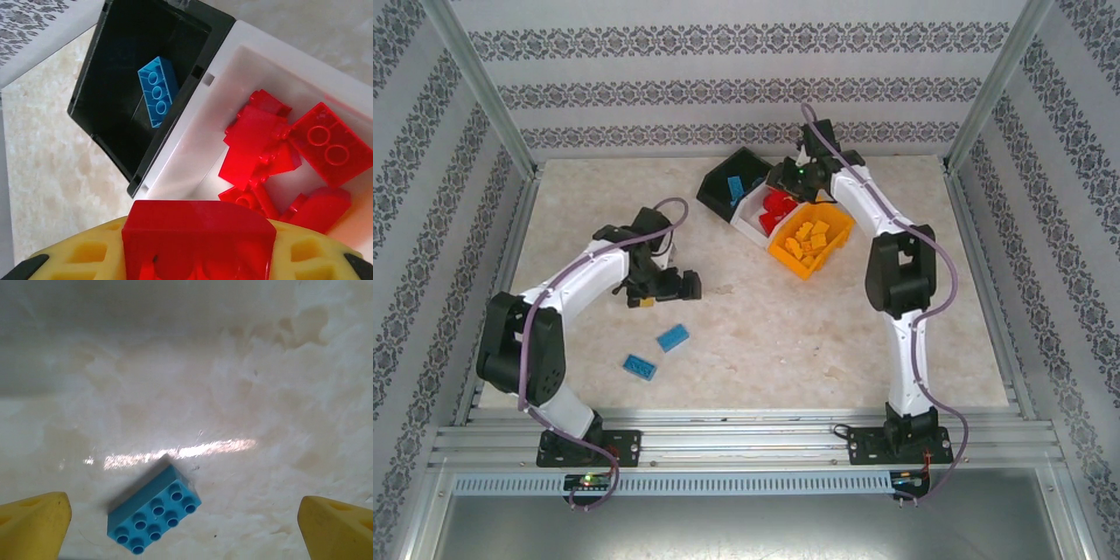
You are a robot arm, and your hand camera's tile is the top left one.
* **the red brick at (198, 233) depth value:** 6cm
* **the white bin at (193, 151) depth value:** 17cm
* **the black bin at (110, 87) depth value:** 23cm
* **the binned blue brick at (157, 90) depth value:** 23cm
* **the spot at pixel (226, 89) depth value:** 14cm
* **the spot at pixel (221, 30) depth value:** 13cm
